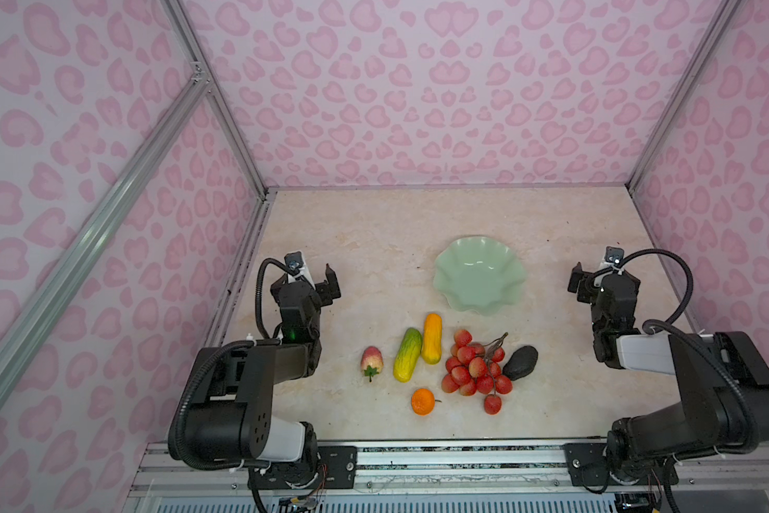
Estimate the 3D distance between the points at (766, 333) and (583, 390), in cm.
39.1
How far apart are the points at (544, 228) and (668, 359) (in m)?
0.605
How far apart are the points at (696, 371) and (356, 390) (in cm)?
63.6
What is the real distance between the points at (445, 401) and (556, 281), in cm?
43.1
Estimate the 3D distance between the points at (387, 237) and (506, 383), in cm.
50.1
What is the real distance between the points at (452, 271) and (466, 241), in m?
0.086
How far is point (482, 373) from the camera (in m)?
0.803
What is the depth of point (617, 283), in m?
0.732
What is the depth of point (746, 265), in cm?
84.9
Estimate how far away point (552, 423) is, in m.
0.807
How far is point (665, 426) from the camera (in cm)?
56.1
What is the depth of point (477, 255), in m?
1.020
